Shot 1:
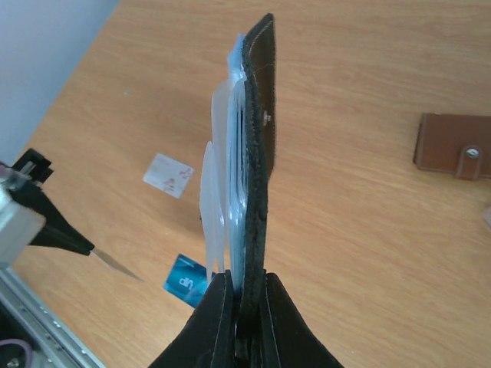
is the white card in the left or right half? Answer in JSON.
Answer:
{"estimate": "left"}
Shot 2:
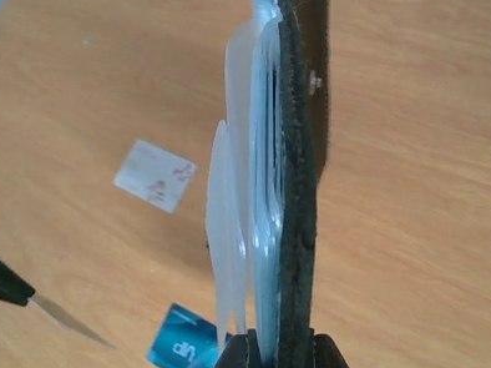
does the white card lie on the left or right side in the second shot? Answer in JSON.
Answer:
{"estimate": "left"}
